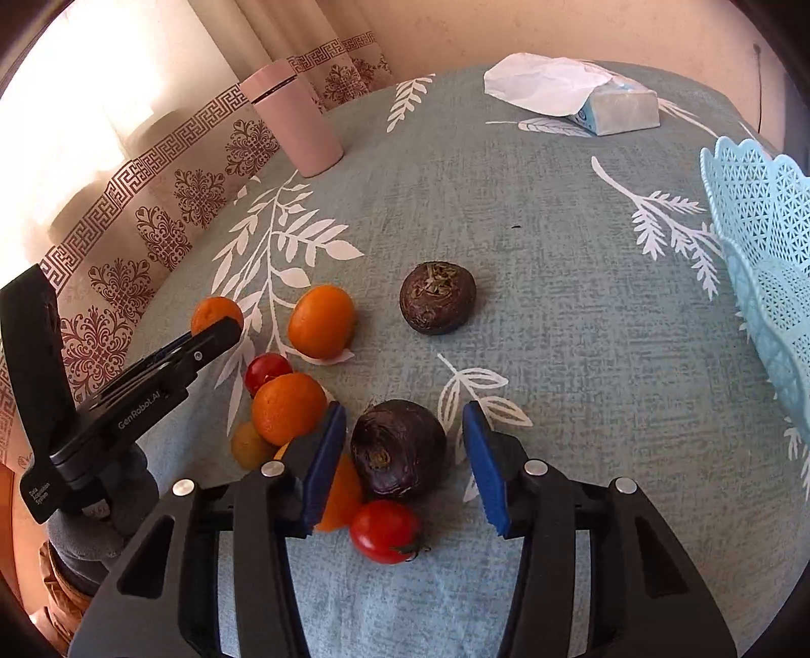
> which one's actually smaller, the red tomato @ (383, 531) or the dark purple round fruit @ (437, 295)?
the red tomato
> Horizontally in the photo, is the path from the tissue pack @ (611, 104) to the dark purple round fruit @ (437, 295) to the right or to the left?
left
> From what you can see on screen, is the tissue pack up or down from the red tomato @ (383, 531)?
up
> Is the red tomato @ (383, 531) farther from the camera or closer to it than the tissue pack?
closer
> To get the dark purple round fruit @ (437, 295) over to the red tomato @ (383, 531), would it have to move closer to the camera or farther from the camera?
closer
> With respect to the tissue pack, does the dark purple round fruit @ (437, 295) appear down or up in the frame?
down
